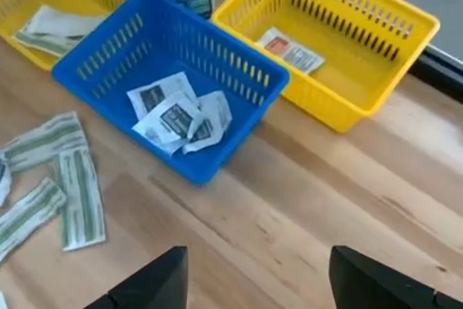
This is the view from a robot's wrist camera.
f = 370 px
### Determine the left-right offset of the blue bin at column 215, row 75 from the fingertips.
left 2.4 cm

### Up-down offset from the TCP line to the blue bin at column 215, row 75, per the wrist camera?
up 4.2 cm

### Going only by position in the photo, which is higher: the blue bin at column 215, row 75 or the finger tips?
the blue bin at column 215, row 75

